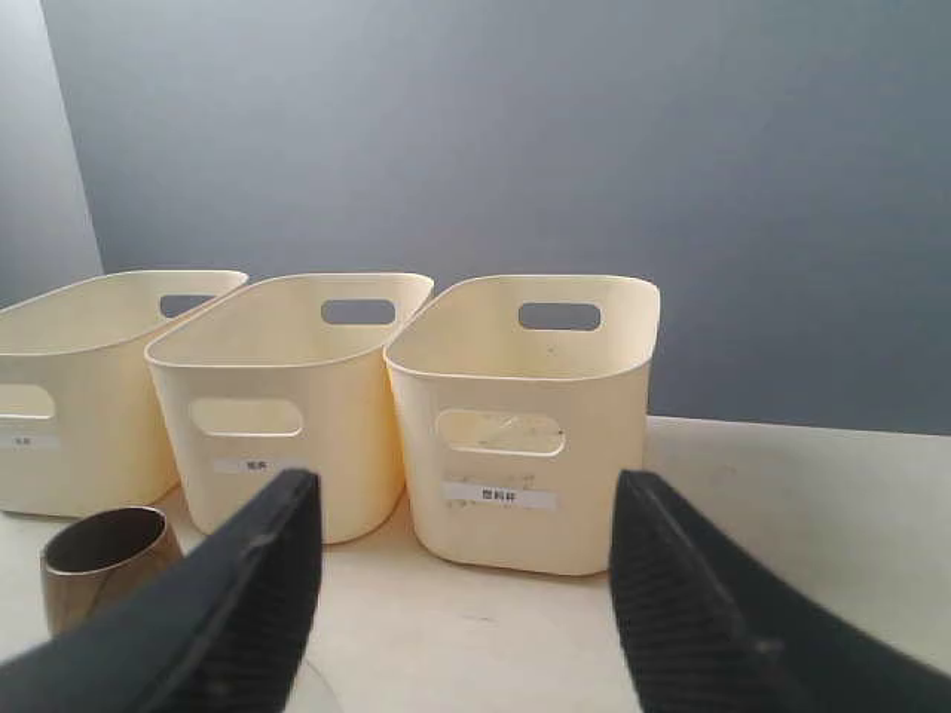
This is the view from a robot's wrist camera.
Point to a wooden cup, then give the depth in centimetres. [104, 571], 38.5 cm
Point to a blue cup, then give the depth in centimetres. I can't find the blue cup in this picture.
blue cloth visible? no
